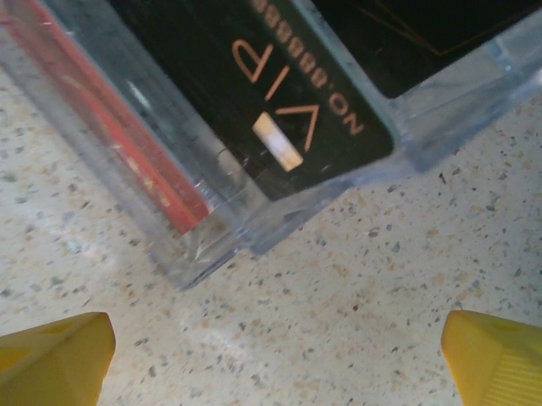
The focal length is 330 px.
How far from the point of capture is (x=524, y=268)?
0.389 feet

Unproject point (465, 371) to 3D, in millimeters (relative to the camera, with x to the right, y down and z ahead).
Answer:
(49, 42, 84)

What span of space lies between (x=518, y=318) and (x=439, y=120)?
7.9cm

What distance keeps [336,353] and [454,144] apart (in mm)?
84

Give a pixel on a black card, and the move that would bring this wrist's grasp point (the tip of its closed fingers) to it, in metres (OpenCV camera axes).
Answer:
(279, 94), offset (0.000, -0.052, -0.042)

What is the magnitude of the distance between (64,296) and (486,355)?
0.416 ft

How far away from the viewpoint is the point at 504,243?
117 millimetres

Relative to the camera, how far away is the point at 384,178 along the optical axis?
0.372ft

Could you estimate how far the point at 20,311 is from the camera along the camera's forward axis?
0.113m

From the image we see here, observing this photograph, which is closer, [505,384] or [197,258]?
[505,384]

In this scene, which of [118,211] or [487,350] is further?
[118,211]

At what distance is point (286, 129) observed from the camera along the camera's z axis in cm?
5.7

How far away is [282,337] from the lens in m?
0.117

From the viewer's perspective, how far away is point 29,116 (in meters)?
0.107

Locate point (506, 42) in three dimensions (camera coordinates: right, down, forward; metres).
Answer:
(0.077, -0.054, 0.109)

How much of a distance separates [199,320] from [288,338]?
0.032m

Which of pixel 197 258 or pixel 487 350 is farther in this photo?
pixel 197 258

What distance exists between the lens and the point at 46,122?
107 mm
